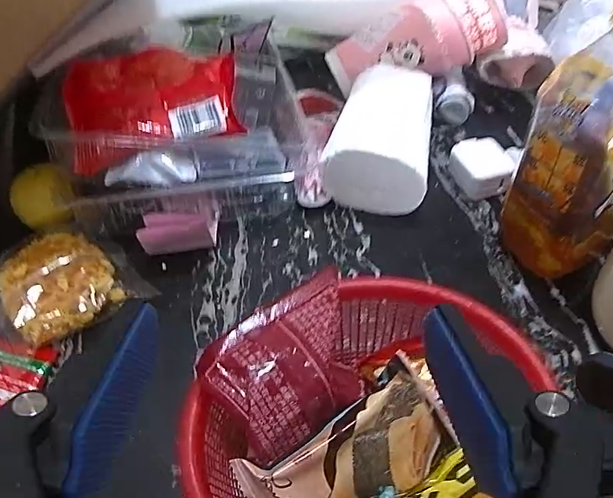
Out of point (x=101, y=377) and point (x=71, y=237), the one further from the camera is point (x=71, y=237).
The z-distance from the camera to point (x=275, y=171) is 35 cm.
Of point (x=432, y=182) and point (x=59, y=390), the one farther from the camera is point (x=432, y=182).
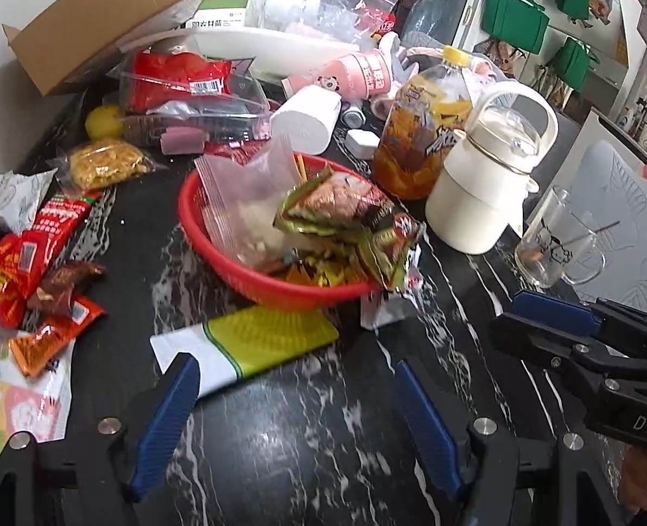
Out of point (x=556, y=182) and point (x=380, y=435), the one further from the camera is point (x=556, y=182).
The z-distance from the camera to point (x=395, y=297) is 25 cm.
Of point (x=232, y=46) and point (x=369, y=199), the one farther from the camera is point (x=232, y=46).
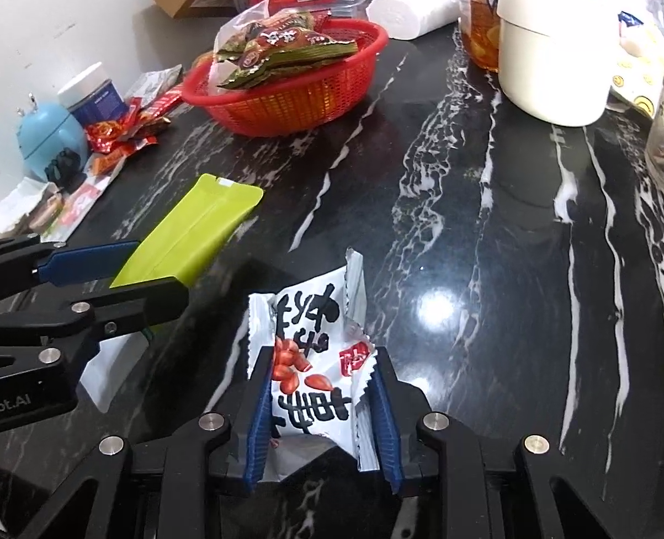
Out of point (x=190, y=36) and point (x=526, y=48), the one further from the camera is point (x=190, y=36).
The z-distance from the camera to point (x=178, y=293) is 13 cm.
Of point (x=169, y=107) and point (x=487, y=475), the one farther from the camera is point (x=169, y=107).
